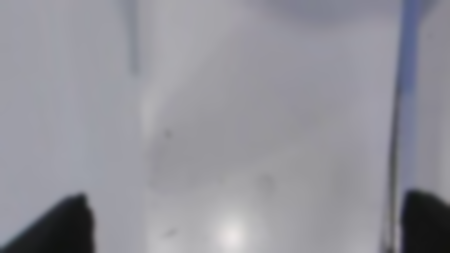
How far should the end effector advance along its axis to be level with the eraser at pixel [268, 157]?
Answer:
Approximately 2.7cm.
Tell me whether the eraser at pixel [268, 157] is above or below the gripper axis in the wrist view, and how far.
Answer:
Shift 0.3cm up to line up.
